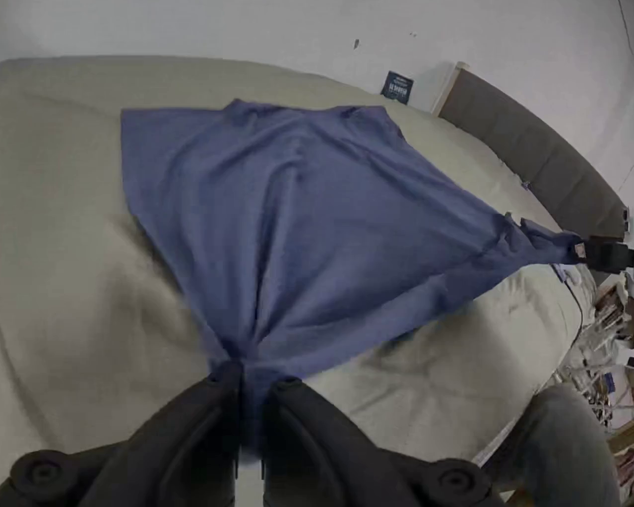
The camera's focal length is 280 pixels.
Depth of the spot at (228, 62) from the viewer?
It's about 766 mm away.
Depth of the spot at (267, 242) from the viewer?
It's about 255 mm away.
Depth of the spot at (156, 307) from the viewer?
It's about 182 mm away.
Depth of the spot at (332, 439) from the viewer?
It's about 64 mm away.
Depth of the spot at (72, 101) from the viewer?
It's about 307 mm away.
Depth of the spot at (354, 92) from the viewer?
It's about 952 mm away.
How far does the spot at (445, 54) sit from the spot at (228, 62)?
That's roughly 1100 mm.
